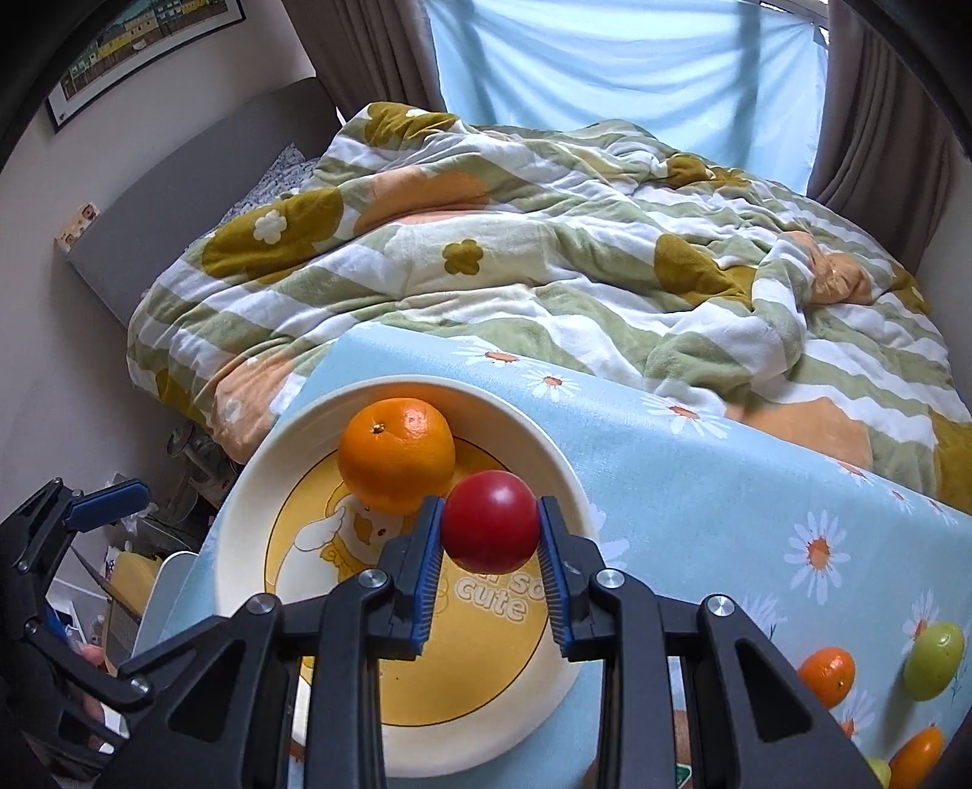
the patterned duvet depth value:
20.0 inches
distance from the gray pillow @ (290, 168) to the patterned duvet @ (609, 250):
41.8 inches
